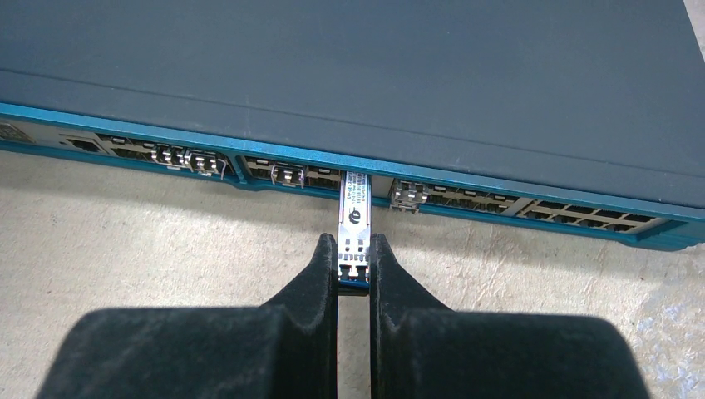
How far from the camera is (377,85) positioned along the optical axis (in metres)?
0.166

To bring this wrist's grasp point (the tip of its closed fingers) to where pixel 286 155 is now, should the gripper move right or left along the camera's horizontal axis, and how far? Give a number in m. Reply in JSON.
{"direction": "left", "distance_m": 0.028}

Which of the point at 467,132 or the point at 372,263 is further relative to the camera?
the point at 467,132

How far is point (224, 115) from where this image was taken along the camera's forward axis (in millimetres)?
152

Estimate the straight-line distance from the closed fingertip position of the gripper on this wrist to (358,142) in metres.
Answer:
0.053

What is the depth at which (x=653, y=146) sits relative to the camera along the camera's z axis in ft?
0.549

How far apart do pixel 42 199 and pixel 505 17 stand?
252mm

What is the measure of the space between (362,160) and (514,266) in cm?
9.8

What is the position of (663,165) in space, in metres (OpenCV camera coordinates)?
(0.139, -0.018, 0.164)

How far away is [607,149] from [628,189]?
0.069ft

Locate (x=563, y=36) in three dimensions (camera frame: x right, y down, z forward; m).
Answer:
(0.108, -0.089, 0.190)

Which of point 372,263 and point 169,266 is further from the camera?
point 169,266

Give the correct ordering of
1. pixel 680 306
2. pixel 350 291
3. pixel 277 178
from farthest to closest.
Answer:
pixel 680 306, pixel 277 178, pixel 350 291

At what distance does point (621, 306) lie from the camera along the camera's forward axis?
0.180m

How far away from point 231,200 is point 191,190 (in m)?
0.021

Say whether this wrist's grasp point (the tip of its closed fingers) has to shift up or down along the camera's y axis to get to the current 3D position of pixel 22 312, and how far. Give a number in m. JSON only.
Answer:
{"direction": "down", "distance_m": 0.020}

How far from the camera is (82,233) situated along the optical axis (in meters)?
0.169

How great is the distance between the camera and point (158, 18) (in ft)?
0.556

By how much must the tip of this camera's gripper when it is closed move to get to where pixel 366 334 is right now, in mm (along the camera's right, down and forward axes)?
(5, 33, 15)

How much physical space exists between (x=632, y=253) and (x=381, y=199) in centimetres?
13.9

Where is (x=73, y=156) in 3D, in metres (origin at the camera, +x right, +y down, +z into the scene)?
(-0.143, -0.024, 0.178)

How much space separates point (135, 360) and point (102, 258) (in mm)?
166

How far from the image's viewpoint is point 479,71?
17.5cm

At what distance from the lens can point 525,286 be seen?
7.06 inches

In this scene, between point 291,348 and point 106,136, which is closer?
point 291,348

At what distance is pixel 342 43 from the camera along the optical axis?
17.4cm

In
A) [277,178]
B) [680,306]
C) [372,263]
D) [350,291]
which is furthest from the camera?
[680,306]
